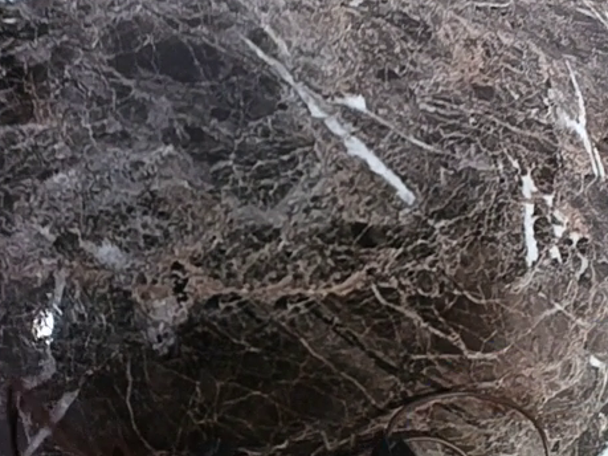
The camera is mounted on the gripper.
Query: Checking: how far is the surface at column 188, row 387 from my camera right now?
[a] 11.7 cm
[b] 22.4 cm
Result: [a] 11.7 cm
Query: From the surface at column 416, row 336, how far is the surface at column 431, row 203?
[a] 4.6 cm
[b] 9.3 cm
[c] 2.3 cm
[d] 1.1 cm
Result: [a] 4.6 cm
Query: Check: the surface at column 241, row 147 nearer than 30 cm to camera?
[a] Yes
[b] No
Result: [a] Yes
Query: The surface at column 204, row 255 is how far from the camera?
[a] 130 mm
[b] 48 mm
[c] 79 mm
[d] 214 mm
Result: [a] 130 mm
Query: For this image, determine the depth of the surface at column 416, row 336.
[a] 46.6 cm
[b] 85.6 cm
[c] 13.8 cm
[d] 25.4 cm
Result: [c] 13.8 cm
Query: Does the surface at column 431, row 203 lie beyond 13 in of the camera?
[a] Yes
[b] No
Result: [b] No
